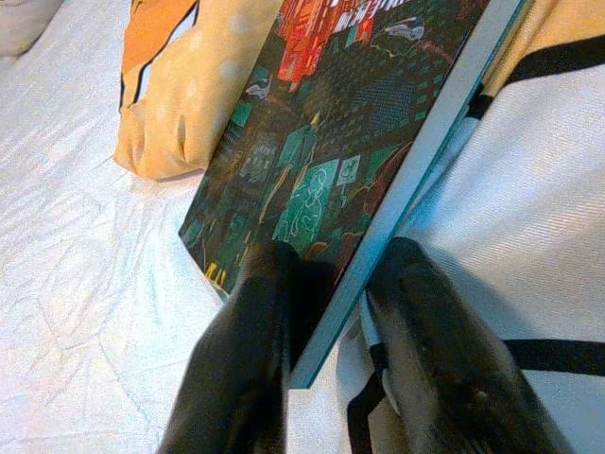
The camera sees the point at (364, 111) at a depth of 11.2 cm.
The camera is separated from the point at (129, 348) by 20.3 cm.
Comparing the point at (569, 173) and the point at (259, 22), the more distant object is the point at (259, 22).
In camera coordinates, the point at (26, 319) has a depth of 29.2 cm.
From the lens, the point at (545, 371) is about 8.0 cm away.
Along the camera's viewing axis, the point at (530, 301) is 8.4 cm out.
